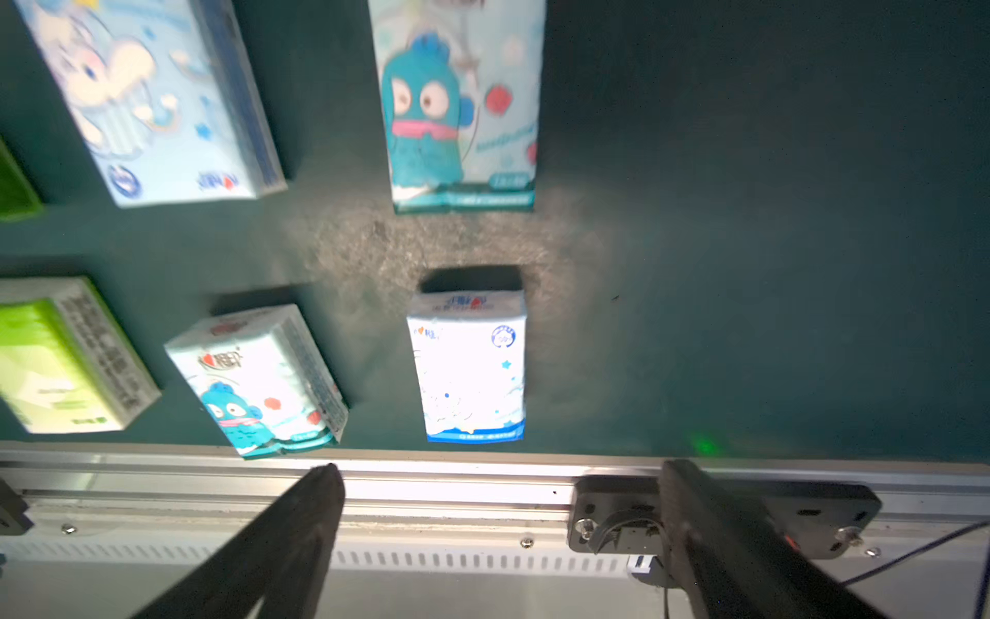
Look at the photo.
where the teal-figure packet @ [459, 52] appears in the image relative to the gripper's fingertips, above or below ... above
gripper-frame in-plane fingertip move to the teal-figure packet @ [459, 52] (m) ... 0.012 left, 0.102 up
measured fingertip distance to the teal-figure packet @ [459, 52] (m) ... 0.121
